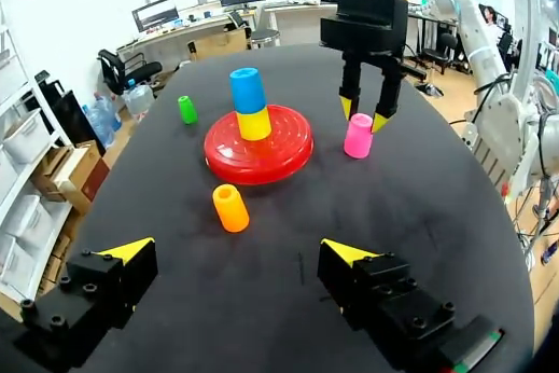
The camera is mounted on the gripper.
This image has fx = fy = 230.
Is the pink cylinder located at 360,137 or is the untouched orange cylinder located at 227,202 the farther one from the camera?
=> That would be the pink cylinder.
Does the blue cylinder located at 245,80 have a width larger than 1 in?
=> Yes.
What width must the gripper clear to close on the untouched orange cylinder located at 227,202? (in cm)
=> Somewhere near 3.0 cm.
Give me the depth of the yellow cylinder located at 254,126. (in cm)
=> Roughly 32.5 cm.
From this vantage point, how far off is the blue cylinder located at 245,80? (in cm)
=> The blue cylinder located at 245,80 sits about 28.2 cm away.
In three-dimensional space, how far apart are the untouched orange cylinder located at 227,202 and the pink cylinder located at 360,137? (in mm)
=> About 200 mm, straight-line.
